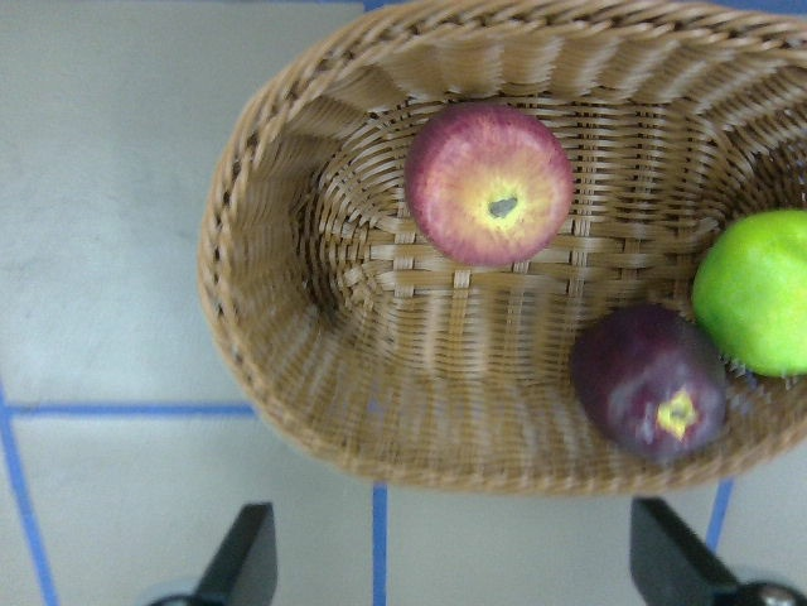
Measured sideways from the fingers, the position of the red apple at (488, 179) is 2 cm to the right.
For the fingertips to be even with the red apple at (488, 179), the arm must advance 10 cm.
